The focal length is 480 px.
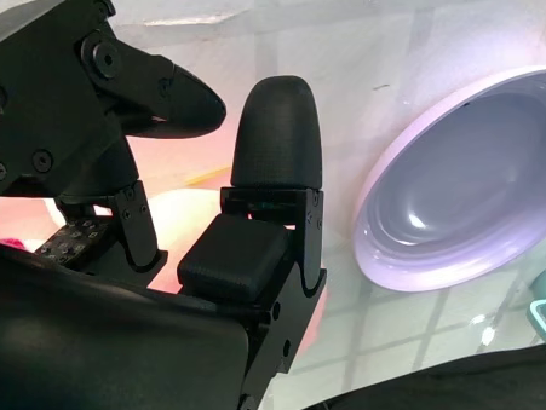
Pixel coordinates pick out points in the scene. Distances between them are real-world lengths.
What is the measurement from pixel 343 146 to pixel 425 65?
68 mm

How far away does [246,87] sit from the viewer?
0.854 ft

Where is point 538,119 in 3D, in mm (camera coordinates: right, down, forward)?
(180, -58, 331)

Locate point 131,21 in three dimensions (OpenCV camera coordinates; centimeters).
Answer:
(-6.5, -8.4, 21.9)

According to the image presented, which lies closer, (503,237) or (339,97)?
(339,97)

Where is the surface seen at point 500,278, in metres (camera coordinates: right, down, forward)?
(0.226, 0.074, 0.478)

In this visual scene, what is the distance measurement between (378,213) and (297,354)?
19.5 centimetres

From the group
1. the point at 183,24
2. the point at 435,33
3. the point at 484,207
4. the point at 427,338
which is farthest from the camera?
the point at 427,338

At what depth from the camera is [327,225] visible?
355 mm

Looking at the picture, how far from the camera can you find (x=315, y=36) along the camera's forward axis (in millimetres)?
255

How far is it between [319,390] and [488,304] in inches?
8.15

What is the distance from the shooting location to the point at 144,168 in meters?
0.27

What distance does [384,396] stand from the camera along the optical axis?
0.85m

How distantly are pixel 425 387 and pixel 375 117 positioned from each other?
2.363 feet

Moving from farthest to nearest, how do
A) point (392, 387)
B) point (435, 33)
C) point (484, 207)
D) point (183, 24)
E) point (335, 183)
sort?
point (392, 387) > point (484, 207) > point (335, 183) > point (435, 33) > point (183, 24)

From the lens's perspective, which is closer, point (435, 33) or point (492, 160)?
point (435, 33)

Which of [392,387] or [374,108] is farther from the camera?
[392,387]

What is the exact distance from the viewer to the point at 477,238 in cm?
40.1

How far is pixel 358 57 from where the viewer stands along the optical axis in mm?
271

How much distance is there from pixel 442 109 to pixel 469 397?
74.9 centimetres

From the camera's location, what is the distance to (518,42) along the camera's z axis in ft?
0.98

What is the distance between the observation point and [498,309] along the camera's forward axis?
1.695 ft

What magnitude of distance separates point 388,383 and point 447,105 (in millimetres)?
703
